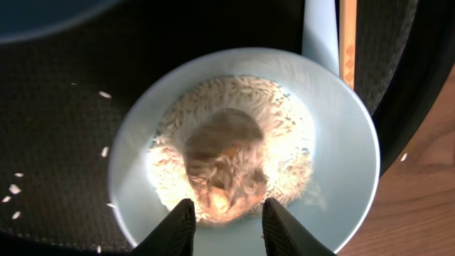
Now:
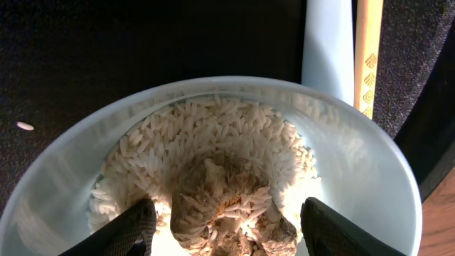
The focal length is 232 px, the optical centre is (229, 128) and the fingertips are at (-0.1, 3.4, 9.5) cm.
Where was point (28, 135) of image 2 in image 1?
[105, 101]
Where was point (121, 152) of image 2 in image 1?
[168, 120]
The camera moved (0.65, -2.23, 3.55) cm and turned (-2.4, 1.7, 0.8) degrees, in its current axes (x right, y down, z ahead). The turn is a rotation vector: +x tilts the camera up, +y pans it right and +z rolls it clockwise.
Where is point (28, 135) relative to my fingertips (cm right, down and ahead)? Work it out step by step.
Same point in image 1: (105, 101)
Lens distortion: small
Without the rotation = (105, 101) rotated by (2.4, -1.7, -0.8) degrees = (95, 92)
Shift in x = 95 - 28 = 67 px
Pixels from centre = 95 - 229 = -134 px
Depth = (focal length · move right - pixels from centre · move ahead) / shift = (232 · 0.65 - (-134) · 3.55) / 67 = (150.8 - (-475.7)) / 67 = 626.5 / 67 = 9.4 cm
Right of the camera = (x - centre x) · depth / focal length = (28 - 229) · 9.4 / 232 = -8.1 cm
Down from the camera = (y - centre y) · depth / focal length = (135 - 128) · 9.4 / 232 = 0.3 cm
Offset = (right, down, depth) - fingertips = (-8.1, 0.3, 9.4) - (-0.1, 3.4, 9.5) = (-8.0, -3.1, -0.1) cm
Is that point where the fingertips would close? no
